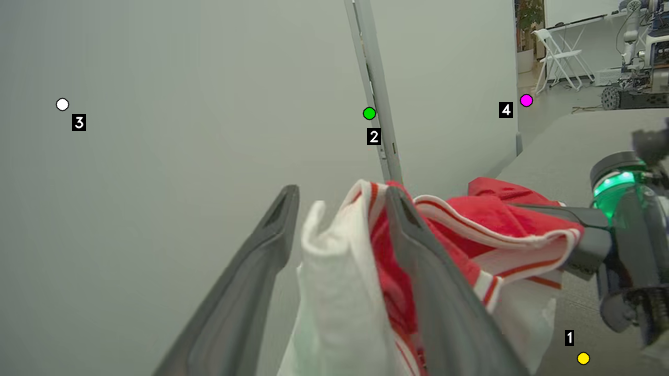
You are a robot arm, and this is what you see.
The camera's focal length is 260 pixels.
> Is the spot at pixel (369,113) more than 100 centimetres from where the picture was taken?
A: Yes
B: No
B: No
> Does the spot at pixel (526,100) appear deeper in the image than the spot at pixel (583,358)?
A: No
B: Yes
B: Yes
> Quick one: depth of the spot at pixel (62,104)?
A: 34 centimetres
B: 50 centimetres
A: 34 centimetres
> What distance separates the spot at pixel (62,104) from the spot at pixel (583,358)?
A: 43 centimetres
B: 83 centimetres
B: 83 centimetres
